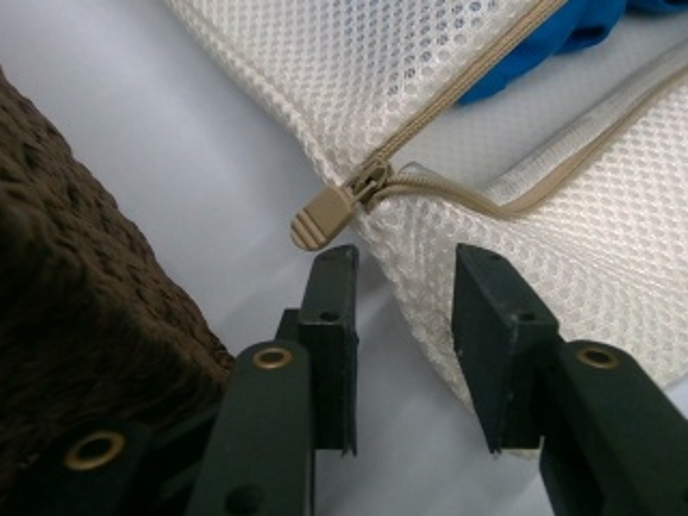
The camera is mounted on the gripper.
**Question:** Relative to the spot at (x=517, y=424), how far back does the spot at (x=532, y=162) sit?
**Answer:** 6.3 cm

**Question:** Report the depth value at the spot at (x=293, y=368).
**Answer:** 6.8 cm

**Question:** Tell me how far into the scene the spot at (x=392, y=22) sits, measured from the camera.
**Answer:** 12.1 cm

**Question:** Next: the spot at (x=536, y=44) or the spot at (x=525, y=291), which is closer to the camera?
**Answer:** the spot at (x=525, y=291)

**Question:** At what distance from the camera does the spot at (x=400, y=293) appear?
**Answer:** 10.6 cm

